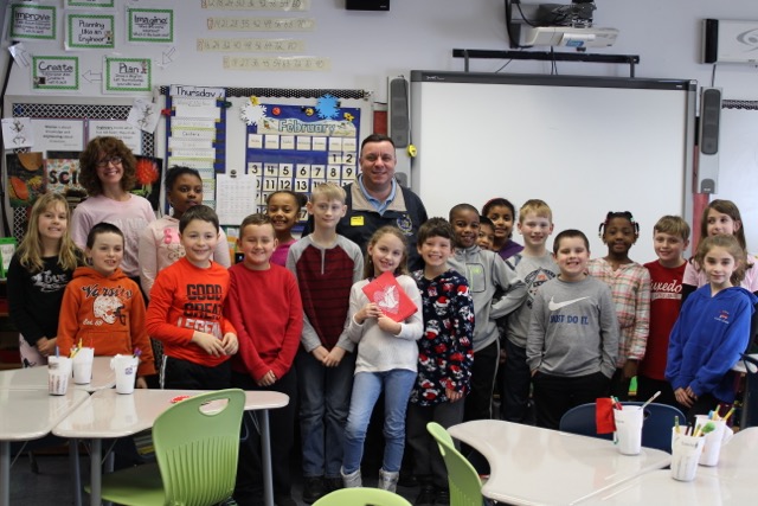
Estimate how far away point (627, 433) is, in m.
2.523
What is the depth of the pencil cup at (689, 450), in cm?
227.3
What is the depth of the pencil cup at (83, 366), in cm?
315.8
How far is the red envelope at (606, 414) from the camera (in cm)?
265.0
